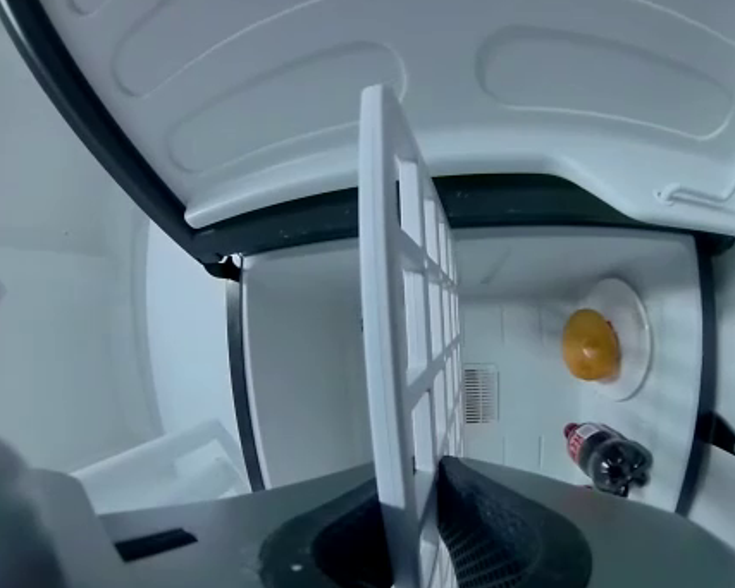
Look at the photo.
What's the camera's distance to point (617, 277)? about 21.0 centimeters
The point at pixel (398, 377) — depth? about 6.7 centimeters
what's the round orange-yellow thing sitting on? a white plate
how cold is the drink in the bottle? can't tell from a photo
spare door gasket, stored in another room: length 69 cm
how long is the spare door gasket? The spare door gasket is 69 cm long.
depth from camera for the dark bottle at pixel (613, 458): about 14.8 centimeters
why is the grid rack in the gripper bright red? it isn't, it's white
